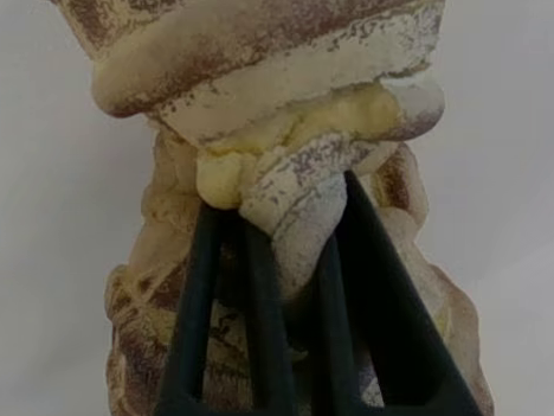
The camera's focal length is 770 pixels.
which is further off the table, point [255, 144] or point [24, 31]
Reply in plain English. The one that's higher is point [255, 144].
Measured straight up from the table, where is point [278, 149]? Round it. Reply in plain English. Relative to the table, the height of point [278, 149] is 0.08 meters.
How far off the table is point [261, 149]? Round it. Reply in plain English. Measured up from the table, point [261, 149] is at 0.08 meters.
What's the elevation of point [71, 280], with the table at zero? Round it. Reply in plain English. Point [71, 280] is 0.00 meters above the table.
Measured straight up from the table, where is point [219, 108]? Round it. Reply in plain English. Relative to the table, the height of point [219, 108] is 0.08 meters.
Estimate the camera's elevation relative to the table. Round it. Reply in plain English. The lens's height over the table is 0.17 meters.
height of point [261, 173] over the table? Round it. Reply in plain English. Point [261, 173] is 0.08 meters above the table.
